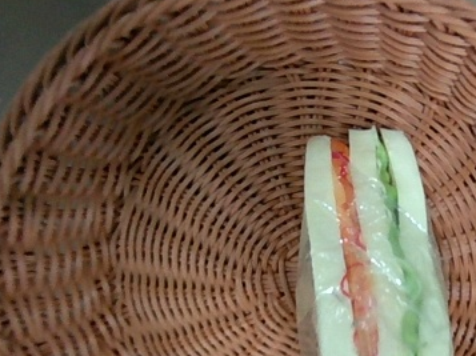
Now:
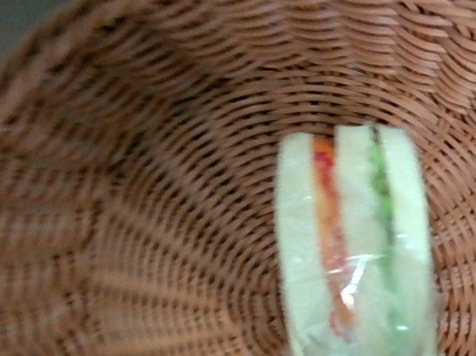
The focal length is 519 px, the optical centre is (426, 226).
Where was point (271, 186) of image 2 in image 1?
[275, 174]
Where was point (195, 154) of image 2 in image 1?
[205, 148]
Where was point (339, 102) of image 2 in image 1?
[333, 95]
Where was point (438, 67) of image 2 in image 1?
[419, 59]
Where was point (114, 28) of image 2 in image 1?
[130, 38]
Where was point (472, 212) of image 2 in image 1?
[458, 190]
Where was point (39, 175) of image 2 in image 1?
[68, 173]
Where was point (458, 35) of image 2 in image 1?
[434, 29]
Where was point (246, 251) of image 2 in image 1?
[255, 234]
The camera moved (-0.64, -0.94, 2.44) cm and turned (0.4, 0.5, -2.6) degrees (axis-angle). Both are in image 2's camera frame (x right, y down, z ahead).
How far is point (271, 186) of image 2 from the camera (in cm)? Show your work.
In image 1: (275, 174)
Lens distortion: small
Corrected for the turn = (275, 174) rotated by (-0.4, -0.5, 2.6) degrees = (273, 171)
Disparity in y = 171 - 186 = -15 px
Pixels from centre = 171 - 226 = -55 px
Depth = (focal length · move down - pixels from centre · move ahead) / disparity = (519 · (-0.94) - (-55) · 2.44) / (-15) = (-487.86 - (-134.2)) / (-15) = -353.66 / (-15) = 23.6 cm
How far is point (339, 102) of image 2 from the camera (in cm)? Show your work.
In image 1: (333, 95)
Lens distortion: small
Corrected for the turn = (333, 95) rotated by (-0.4, -0.5, 2.6) degrees = (334, 94)
Disparity in y = 94 - 102 = -8 px, too small to triangulate
Depth ≈ 23.2 cm
